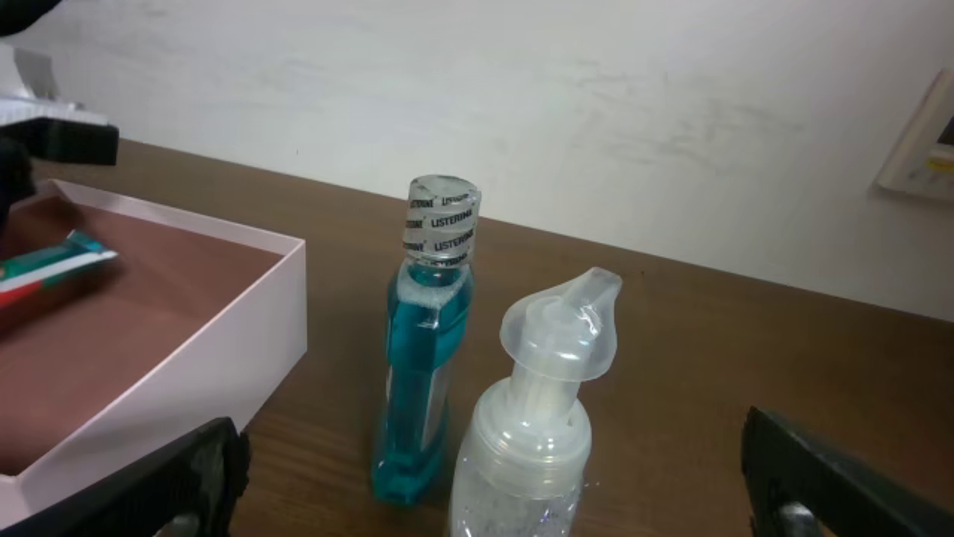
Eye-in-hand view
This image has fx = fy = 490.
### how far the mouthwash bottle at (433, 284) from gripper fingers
Approximately 119 millimetres.

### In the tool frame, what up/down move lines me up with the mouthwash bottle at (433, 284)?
23 millimetres down.

